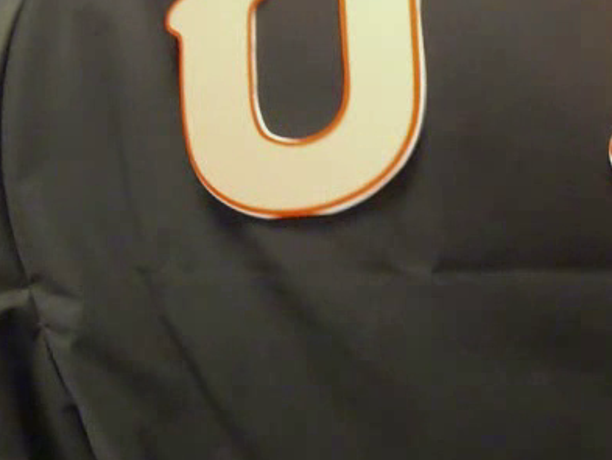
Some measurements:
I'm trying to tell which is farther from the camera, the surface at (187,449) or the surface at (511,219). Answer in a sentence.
The surface at (187,449) lies farther out.
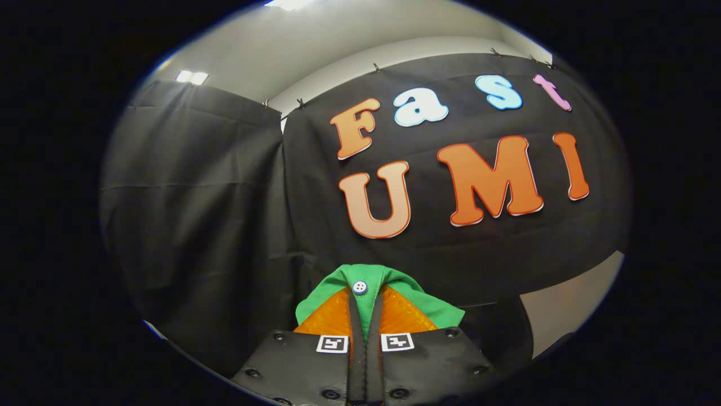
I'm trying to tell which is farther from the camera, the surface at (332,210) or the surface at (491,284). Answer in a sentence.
The surface at (332,210) lies farther out.
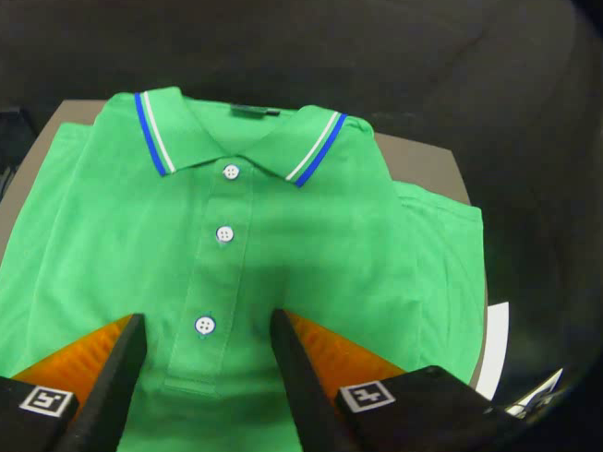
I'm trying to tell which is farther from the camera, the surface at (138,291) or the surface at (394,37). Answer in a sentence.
The surface at (394,37) lies farther out.
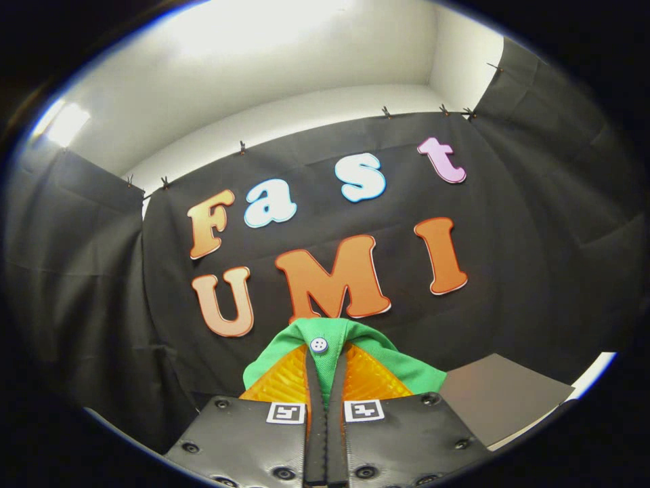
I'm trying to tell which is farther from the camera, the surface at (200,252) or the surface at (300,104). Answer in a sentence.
The surface at (300,104) lies farther out.
